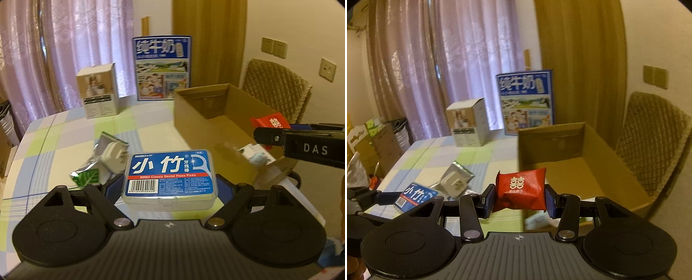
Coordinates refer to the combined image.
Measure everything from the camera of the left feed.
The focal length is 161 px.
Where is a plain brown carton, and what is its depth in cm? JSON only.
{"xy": [215, 112], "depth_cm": 55.7}
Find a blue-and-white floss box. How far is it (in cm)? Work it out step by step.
Position in the image: (168, 178)
Edges: (123, 183), (216, 178)
Span in pixels = √((216 - 123)² + (183 - 178)²) = 93 px
Physical span ≈ 7.8 cm
Depth = focal length × physical span / span in pixels = 161 × 7.8 / 93 = 13.5 cm
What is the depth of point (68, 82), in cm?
119.5
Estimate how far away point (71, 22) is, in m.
0.92
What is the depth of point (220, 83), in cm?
92.2
